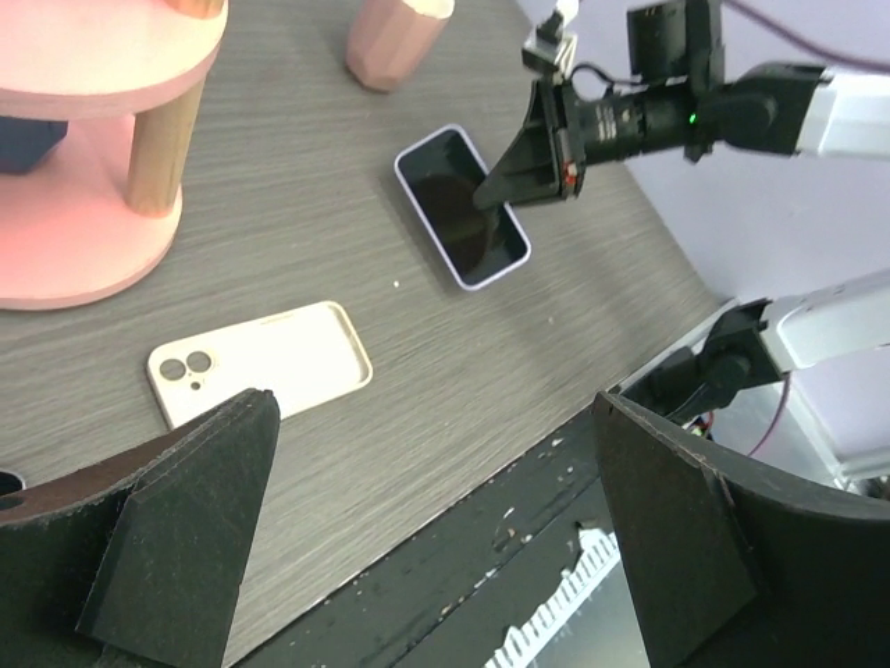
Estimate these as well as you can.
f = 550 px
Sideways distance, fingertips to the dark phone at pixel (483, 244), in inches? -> 1.6 inches right
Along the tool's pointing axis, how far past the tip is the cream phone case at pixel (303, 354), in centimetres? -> approx. 17.6 centimetres
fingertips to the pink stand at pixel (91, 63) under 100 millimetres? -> nope
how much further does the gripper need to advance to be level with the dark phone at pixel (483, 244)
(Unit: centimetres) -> approx. 32.2 centimetres
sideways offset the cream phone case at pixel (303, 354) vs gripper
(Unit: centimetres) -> 10.4 centimetres left
